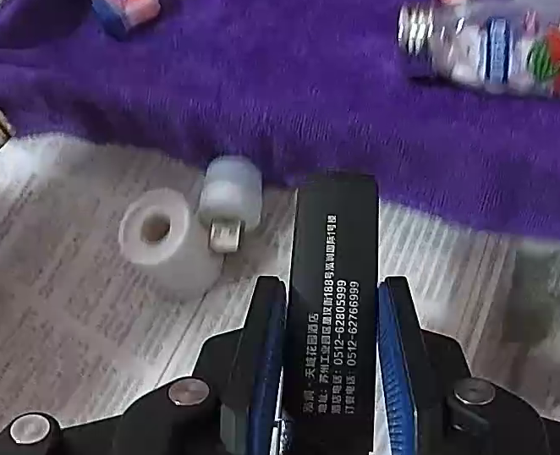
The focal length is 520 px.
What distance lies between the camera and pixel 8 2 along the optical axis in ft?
0.854

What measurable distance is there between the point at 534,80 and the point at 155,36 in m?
0.193

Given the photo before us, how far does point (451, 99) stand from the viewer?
0.201 metres

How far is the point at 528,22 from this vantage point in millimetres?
169

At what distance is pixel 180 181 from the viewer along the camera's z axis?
21.9 centimetres

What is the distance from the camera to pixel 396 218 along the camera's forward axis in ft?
0.617

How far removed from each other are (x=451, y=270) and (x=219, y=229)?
8.3 cm

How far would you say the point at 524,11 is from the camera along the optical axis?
0.170 meters

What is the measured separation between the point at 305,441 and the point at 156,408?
41mm

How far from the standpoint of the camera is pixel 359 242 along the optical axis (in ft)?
0.399

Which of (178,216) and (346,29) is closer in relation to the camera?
(178,216)

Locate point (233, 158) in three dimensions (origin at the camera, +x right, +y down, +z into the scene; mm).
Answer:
(-17, -26, 194)

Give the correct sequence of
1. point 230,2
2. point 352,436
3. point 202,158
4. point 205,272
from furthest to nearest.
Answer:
1. point 230,2
2. point 202,158
3. point 205,272
4. point 352,436

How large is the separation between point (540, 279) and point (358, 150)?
78 mm

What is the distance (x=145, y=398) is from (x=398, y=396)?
0.042 metres

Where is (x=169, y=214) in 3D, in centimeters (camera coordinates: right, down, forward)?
(-3.8, -0.4, 17.7)

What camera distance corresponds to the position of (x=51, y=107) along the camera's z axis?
0.231m

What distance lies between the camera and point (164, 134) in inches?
8.14

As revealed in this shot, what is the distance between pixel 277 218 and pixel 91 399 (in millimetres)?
101

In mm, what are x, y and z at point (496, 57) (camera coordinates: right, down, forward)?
(83, -65, 180)

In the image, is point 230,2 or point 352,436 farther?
point 230,2

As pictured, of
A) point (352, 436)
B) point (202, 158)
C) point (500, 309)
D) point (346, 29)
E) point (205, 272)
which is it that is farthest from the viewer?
point (346, 29)

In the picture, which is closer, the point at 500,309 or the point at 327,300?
the point at 327,300
